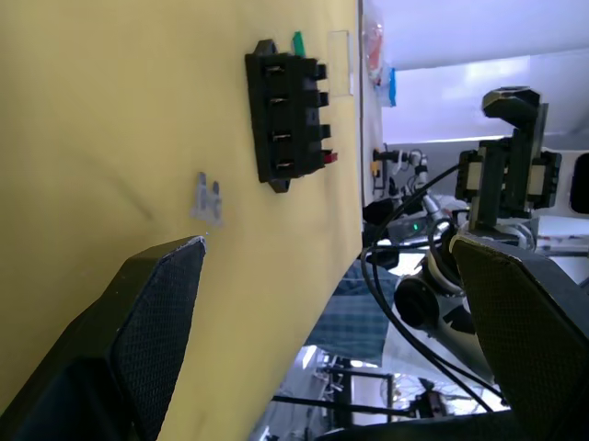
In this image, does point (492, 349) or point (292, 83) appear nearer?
point (492, 349)

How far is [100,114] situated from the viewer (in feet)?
0.281

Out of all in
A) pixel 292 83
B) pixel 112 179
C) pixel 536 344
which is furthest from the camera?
pixel 292 83

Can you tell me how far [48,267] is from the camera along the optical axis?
0.230ft

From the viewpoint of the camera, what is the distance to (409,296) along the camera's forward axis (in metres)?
0.425

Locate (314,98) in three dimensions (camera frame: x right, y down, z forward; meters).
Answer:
(0.011, -0.061, 0.184)

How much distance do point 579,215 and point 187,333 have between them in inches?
9.44

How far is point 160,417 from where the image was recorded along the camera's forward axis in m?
0.070

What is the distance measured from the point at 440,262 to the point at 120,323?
379 millimetres

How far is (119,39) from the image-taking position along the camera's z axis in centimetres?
9.3

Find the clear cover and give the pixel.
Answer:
(340, 62)

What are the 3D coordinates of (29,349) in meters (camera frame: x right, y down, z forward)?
(-0.049, 0.025, 0.066)

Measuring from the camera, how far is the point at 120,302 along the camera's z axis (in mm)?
64

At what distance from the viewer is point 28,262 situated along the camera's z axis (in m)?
0.067

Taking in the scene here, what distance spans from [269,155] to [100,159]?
107 mm

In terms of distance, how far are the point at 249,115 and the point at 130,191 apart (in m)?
0.096

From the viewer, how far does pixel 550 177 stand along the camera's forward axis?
212 mm

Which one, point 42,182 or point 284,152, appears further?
point 284,152
